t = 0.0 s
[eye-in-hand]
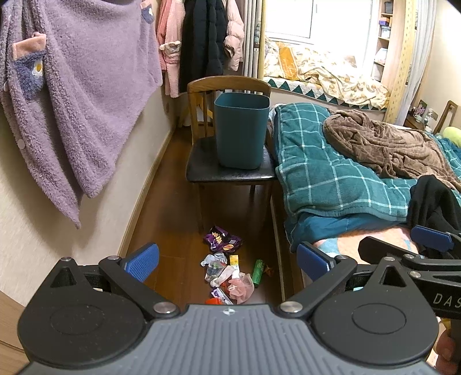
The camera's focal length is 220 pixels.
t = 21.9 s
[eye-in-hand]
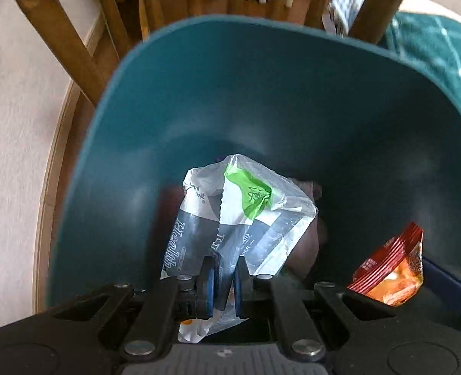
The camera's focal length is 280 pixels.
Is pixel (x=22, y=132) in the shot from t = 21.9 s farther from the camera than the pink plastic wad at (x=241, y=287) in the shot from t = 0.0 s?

No

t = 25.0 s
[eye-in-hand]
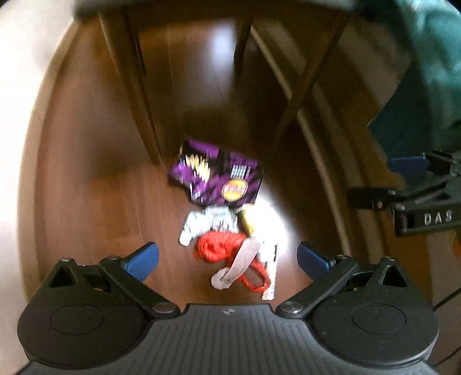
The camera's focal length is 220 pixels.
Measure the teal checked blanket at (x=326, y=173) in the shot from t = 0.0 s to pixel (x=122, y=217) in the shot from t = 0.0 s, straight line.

1.026 meters

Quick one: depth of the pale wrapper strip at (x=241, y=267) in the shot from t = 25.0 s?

0.408 meters

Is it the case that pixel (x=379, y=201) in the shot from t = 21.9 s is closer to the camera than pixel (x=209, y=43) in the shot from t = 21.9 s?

No

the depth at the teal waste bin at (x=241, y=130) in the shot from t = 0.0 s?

0.804 meters

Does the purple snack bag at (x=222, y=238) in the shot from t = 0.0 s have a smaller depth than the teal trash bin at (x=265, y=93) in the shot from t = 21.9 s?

No

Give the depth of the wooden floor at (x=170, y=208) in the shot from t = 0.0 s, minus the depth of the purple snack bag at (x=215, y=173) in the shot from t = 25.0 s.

0.882 meters

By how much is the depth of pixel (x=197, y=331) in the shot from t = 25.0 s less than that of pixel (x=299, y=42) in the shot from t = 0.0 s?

1.990 meters

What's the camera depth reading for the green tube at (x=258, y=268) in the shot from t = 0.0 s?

1.015 meters

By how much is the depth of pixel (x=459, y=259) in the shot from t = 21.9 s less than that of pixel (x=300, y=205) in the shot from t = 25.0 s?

0.399 meters

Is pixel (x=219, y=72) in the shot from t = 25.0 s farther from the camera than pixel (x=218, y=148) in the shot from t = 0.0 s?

No

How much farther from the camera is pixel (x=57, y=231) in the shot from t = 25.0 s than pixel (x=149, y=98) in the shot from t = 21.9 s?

0.268 meters

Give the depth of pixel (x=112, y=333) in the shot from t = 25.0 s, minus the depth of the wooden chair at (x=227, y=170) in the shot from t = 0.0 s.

-0.910 meters

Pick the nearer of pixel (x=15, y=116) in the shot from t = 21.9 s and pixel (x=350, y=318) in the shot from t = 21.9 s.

Pixel (x=350, y=318) in the shot from t = 21.9 s

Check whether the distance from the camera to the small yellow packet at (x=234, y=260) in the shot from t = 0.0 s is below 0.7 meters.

No

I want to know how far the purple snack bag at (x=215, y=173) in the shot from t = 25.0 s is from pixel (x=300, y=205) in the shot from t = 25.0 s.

0.228 meters

